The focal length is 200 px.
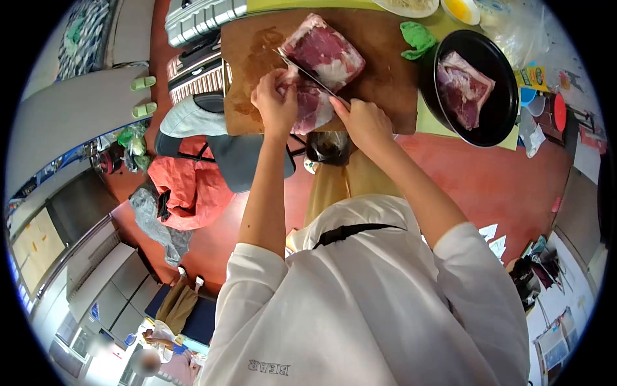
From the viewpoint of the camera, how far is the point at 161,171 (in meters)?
1.054

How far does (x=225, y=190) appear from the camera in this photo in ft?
3.751

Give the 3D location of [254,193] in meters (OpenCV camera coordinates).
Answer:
(-0.082, 0.000, 0.302)

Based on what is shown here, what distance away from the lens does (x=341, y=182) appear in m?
0.842

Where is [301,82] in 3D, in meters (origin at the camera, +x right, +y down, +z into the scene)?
(-0.013, -0.215, 0.349)

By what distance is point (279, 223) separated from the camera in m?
0.320

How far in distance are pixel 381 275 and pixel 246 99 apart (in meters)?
0.437

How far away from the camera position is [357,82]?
1.223 feet

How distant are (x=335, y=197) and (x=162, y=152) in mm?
701

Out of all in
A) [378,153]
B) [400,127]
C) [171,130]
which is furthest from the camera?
[171,130]

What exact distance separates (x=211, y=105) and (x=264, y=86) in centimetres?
33.8

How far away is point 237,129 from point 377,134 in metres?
0.325

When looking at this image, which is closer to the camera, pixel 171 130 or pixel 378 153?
pixel 378 153

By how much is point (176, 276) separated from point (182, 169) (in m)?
2.531

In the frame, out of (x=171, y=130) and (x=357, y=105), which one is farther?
(x=171, y=130)

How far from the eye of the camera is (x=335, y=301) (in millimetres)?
191

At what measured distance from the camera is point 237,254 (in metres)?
0.280

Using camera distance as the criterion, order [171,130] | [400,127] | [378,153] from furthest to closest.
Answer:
[171,130] → [400,127] → [378,153]

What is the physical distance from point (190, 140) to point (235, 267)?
3.596ft

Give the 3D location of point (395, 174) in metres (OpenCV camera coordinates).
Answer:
(0.128, -0.027, 0.273)

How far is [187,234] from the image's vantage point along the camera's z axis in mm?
1535

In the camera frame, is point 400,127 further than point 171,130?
No

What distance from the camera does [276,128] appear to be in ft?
1.005
